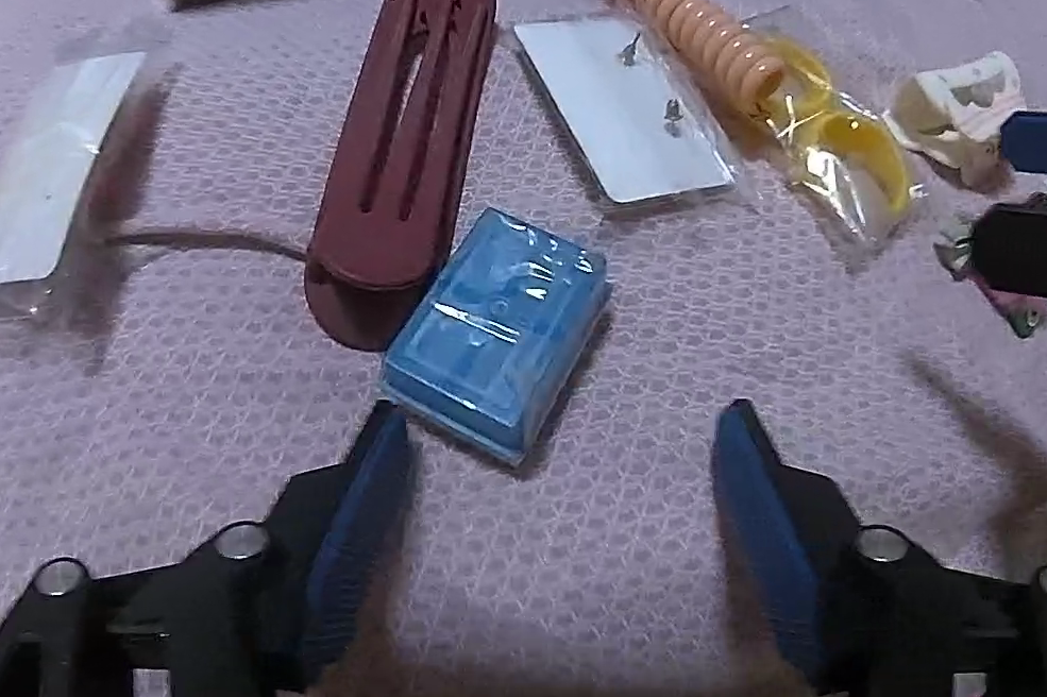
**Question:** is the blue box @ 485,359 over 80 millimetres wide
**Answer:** no

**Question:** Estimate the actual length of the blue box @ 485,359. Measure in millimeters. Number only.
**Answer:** 44

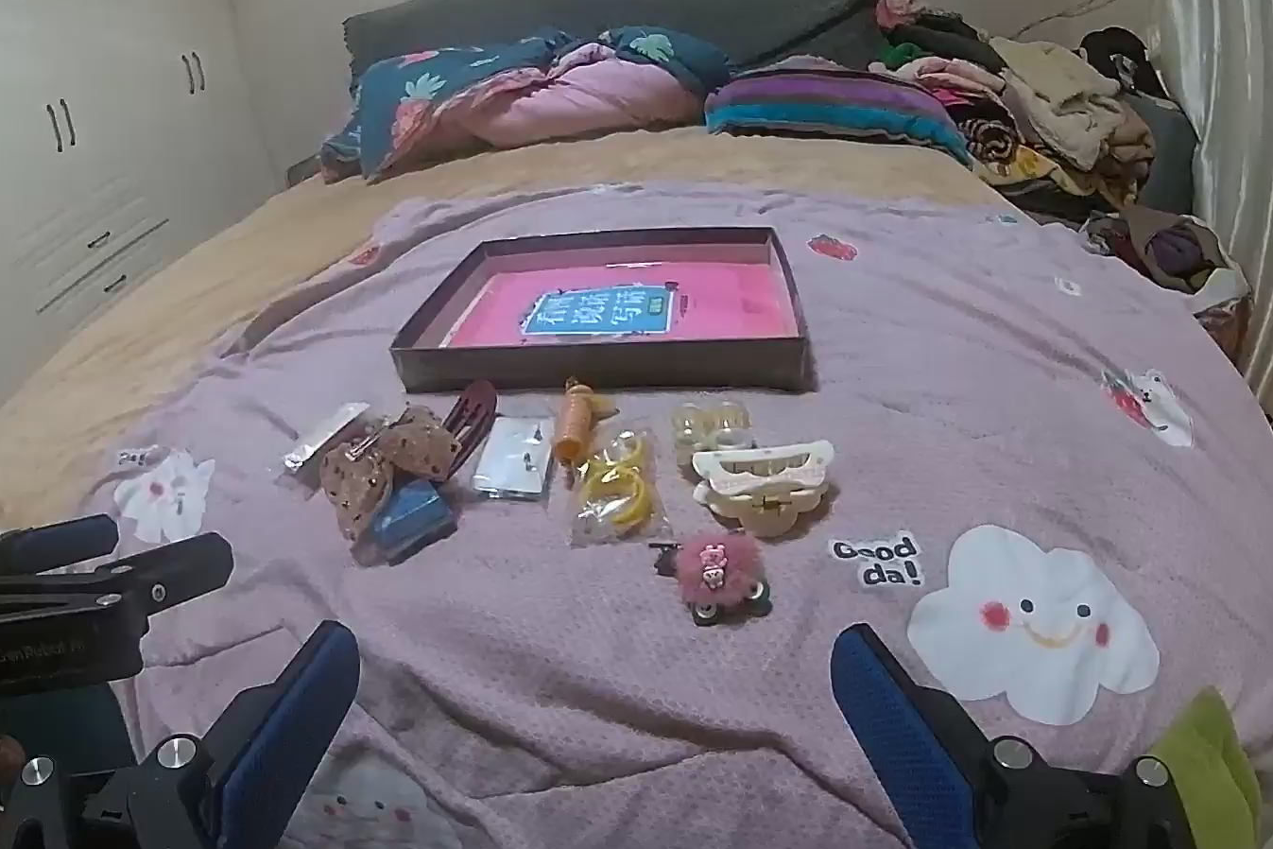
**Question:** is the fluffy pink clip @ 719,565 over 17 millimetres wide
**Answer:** yes

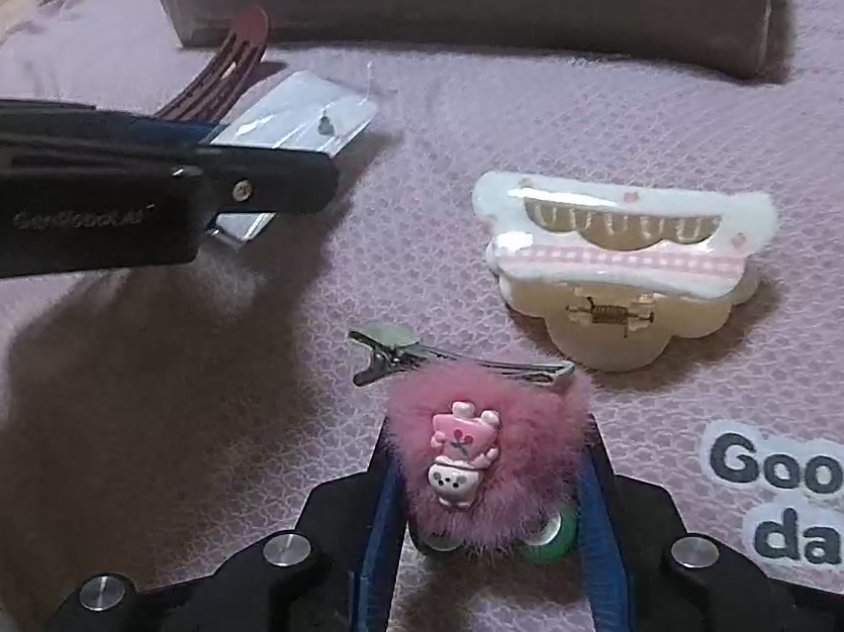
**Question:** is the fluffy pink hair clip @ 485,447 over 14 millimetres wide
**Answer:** yes

